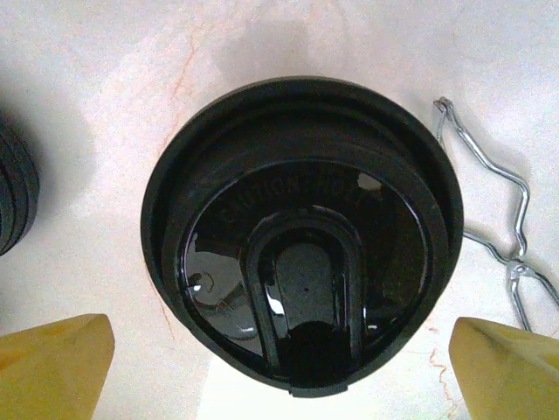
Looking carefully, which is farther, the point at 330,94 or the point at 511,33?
the point at 511,33

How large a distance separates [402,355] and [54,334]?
0.736 feet

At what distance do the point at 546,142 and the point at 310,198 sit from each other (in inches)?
6.59

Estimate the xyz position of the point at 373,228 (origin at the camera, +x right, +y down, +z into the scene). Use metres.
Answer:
(0.022, 0.004, 0.080)

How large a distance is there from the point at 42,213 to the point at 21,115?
5.4 centimetres

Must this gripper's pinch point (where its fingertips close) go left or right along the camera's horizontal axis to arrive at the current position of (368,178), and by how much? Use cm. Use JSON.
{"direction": "right", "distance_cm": 1.8}

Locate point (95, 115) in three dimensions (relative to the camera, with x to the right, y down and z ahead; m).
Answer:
(-0.090, -0.047, 0.168)

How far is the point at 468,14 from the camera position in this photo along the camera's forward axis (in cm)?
15.1

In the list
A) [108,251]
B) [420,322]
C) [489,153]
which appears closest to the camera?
[420,322]

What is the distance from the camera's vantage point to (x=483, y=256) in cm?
20.5

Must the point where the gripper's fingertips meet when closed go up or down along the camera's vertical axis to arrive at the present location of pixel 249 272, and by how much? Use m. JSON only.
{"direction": "up", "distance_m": 0.019}

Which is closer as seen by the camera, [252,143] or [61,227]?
[252,143]

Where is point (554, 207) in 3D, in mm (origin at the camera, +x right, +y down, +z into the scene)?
(155, -1, 190)

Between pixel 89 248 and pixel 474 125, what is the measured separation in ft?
0.724

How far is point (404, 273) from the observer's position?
8.6 centimetres

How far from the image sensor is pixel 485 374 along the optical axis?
0.264 feet

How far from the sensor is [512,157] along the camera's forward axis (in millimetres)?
177

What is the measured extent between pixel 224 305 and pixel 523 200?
17.9cm

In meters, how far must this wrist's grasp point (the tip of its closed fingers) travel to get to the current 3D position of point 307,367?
0.011

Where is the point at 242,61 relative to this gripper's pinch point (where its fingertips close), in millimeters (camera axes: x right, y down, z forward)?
(-18, -102, 64)

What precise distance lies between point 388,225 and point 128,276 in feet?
0.582

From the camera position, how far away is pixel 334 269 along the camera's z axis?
0.082m

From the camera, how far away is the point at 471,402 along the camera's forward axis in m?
0.086

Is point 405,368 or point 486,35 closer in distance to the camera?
point 486,35

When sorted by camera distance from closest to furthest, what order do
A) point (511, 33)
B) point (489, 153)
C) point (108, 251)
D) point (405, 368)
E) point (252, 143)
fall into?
point (252, 143), point (511, 33), point (489, 153), point (108, 251), point (405, 368)

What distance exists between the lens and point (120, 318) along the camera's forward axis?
0.222m

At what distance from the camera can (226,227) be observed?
79mm
